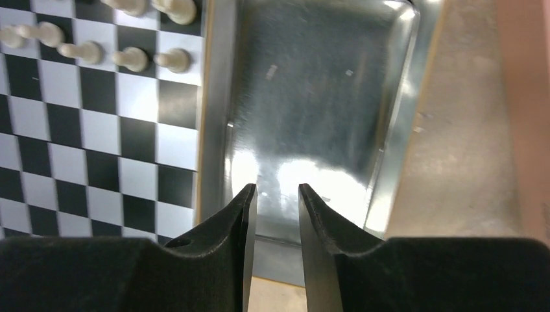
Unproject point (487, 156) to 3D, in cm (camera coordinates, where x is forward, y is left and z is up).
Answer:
(19.2, -14.2, 0.3)

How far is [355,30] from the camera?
0.18 metres

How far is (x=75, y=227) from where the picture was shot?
24.9cm

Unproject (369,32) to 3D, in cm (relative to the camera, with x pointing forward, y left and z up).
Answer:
(18.0, -5.7, 8.2)

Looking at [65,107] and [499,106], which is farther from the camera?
[65,107]

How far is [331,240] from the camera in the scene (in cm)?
7.6

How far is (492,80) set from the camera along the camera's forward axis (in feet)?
0.58

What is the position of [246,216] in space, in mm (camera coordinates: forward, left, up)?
(102, 12, -20)

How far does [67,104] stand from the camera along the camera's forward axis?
0.702 feet

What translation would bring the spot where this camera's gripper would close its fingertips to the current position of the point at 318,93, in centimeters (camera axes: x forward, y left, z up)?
(4.6, -2.8, 6.2)

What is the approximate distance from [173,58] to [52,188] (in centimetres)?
16.7

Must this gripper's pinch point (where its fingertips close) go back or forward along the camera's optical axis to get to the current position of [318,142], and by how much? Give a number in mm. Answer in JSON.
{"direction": "forward", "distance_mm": 56}

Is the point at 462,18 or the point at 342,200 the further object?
the point at 342,200

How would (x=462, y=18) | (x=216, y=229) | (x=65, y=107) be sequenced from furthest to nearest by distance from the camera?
(x=65, y=107) > (x=462, y=18) > (x=216, y=229)

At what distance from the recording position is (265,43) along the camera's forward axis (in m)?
0.19

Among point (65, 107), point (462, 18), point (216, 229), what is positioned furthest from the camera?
point (65, 107)

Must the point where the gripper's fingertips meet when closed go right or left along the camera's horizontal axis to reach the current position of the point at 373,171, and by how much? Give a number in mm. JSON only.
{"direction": "right", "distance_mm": 70}

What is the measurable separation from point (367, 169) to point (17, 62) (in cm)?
27.4

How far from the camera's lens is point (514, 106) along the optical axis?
0.17 metres

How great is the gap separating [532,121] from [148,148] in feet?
0.83

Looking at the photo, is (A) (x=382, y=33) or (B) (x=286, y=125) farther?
(B) (x=286, y=125)

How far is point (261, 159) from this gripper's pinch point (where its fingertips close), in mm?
70

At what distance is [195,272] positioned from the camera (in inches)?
1.87

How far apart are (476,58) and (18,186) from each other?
37.3 centimetres

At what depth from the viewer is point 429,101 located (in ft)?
0.62

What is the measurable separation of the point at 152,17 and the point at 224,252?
0.18 m
